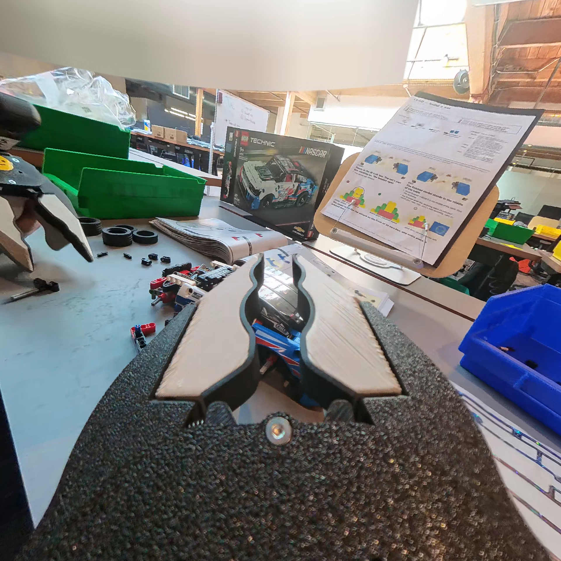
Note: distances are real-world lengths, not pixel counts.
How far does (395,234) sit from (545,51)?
657.0 centimetres

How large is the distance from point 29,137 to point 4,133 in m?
0.506

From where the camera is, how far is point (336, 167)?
646mm

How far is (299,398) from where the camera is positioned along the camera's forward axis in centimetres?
21.6

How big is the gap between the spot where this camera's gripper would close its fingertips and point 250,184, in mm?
762

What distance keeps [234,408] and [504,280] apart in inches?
87.16

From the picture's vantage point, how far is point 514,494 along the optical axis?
186 mm

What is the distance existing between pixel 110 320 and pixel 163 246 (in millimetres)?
227

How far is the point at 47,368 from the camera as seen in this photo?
0.636 ft

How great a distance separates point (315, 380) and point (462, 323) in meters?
0.498

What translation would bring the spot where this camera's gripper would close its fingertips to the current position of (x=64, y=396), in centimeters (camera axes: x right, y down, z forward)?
(-16.3, 10.2, 2.5)

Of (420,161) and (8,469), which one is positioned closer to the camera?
(8,469)

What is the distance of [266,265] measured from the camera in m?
0.410

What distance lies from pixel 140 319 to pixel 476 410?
0.384m

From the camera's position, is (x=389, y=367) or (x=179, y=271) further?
(x=179, y=271)

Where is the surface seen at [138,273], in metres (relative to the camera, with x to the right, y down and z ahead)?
(-0.212, -0.011, 0.351)

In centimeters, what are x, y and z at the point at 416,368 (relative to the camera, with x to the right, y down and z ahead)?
(4.0, 2.6, 7.0)

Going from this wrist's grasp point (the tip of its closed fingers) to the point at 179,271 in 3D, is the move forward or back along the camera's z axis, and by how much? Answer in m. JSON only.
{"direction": "forward", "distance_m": 0.174}

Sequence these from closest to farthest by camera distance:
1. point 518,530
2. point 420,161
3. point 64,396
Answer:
point 518,530 < point 64,396 < point 420,161

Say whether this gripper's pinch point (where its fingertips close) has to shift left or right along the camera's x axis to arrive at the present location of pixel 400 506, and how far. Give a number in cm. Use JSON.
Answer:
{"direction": "right", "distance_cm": 2.2}

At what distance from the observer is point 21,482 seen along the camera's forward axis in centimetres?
13.3

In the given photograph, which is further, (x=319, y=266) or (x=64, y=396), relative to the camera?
(x=319, y=266)

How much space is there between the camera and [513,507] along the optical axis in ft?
0.147

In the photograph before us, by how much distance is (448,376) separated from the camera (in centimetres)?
29.7

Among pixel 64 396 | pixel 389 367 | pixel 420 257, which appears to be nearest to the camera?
pixel 389 367

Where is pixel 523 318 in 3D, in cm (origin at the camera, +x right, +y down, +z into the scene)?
(43.6, 6.7, 42.3)

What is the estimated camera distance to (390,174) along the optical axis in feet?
1.833
